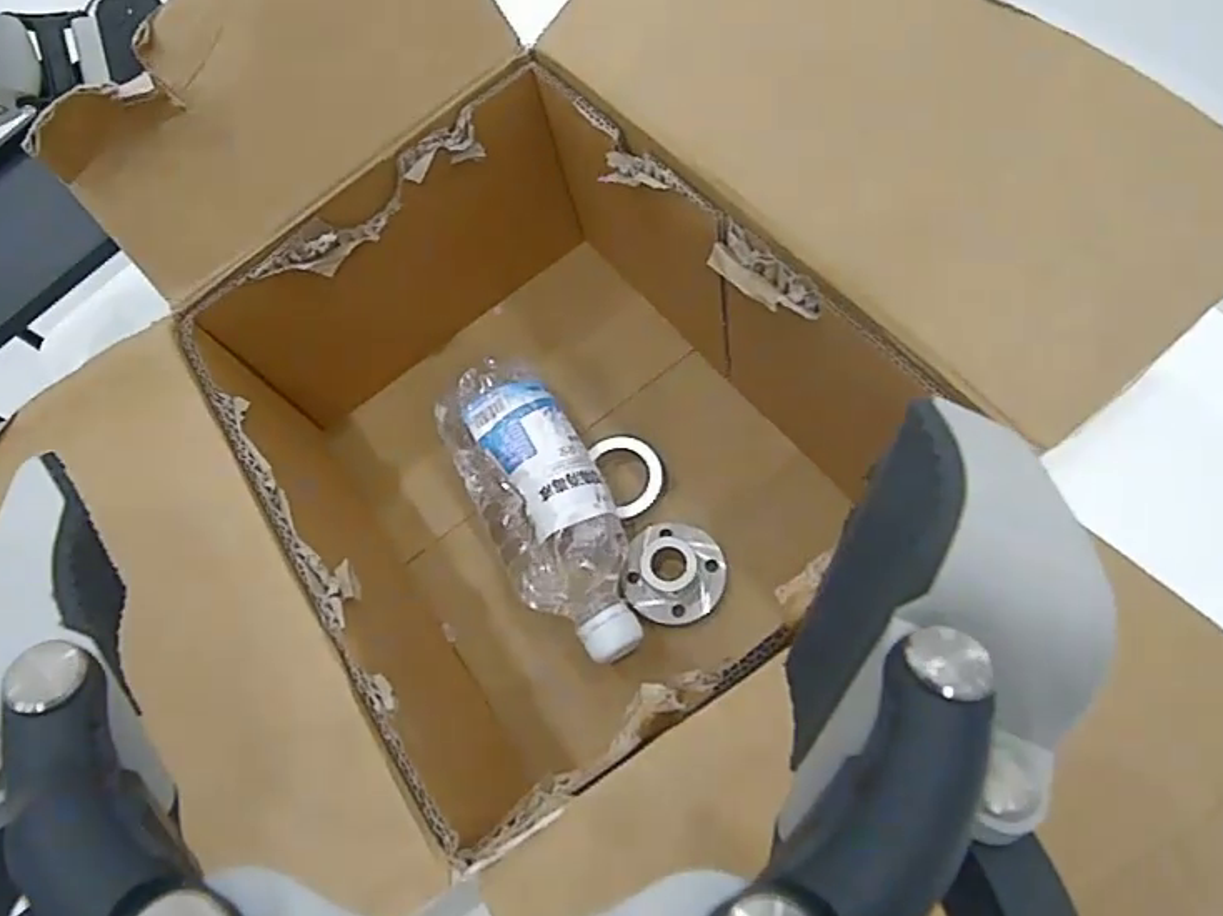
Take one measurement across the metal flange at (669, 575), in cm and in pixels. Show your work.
Real span ≈ 5.2 cm
Opposite edges: (628, 566), (724, 587)
Apparent span = sqrt((724 - 628)^2 + (587 - 566)^2) = 98 px
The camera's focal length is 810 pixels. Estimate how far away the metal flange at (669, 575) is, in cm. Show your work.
Depth = focal length * real span / apparent span = 810 * 5.2 / 98 = 43.0 cm
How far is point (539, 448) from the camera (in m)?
0.427
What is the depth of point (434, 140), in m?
0.425
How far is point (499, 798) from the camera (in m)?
0.344
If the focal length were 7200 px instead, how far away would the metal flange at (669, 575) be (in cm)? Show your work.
Depth = focal length * real span / apparent span = 7200 * 5.2 / 98 = 382.0 cm
